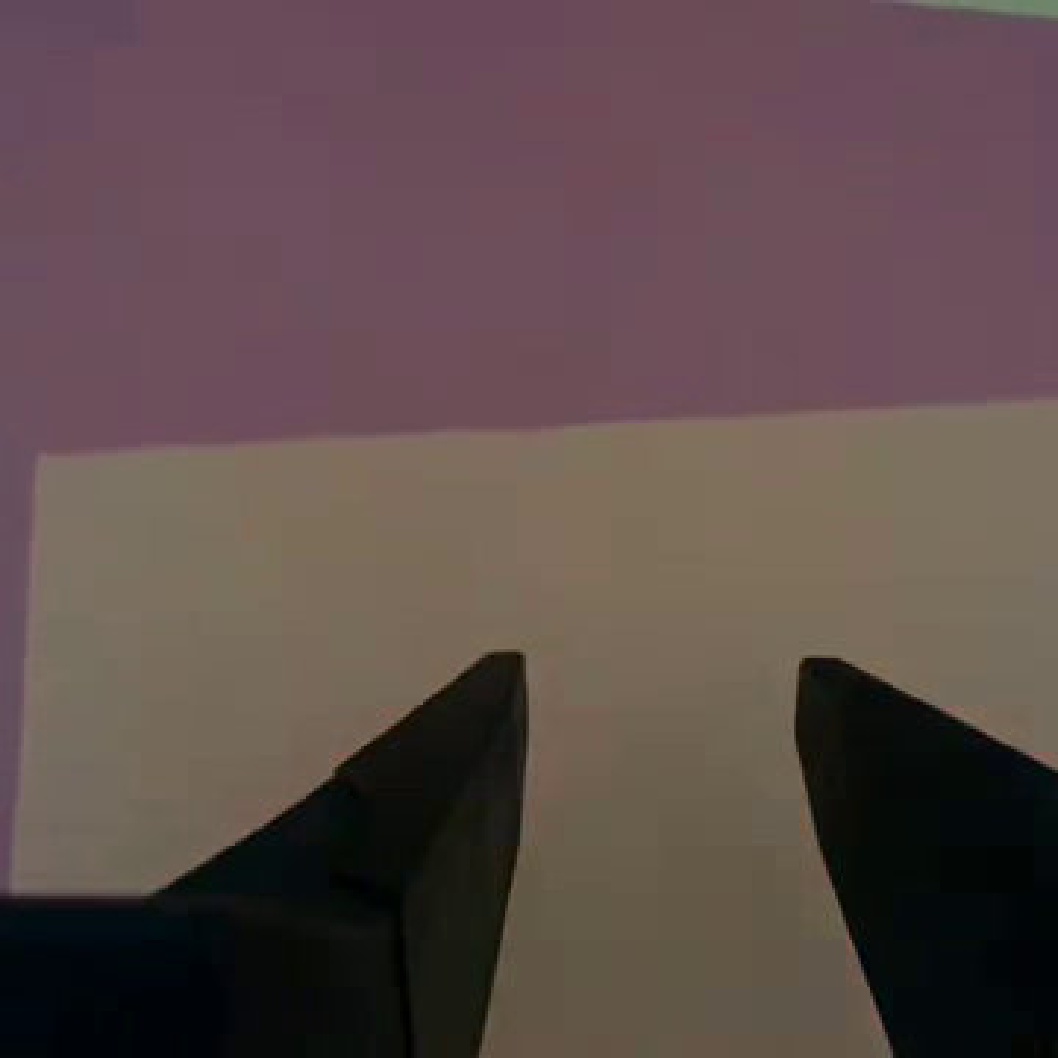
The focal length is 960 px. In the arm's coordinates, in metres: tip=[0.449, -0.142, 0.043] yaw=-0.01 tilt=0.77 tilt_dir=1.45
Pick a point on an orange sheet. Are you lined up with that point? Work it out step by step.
Orange sheet: at (650, 530)
Going straight down, the gripper lands at: (620, 753)
Error right in the image ≈ 0.005 m
Error up in the image ≈ 0.034 m
Image right, in the arm's axes = (cos(yaw), sin(yaw)) = (cos(-0.01), sin(-0.01)) = (1.000, -0.010)
Image up, in the arm's axes = (-sin(yaw), cos(yaw)) = (0.010, 1.000)
Move = error right · image right + error up · image up = 0.005 · (1.000, -0.010) + 0.034 · (0.010, 1.000) = (0.005, 0.034) m
Goal = tip + move = (0.449, -0.142) + (0.005, 0.034) = (0.454, -0.108) m
Length of the move = √(0.005² + 0.034²) = 0.034 m
Lined up (within 0.02 m)? 0.034 ≥ 0.02, so no
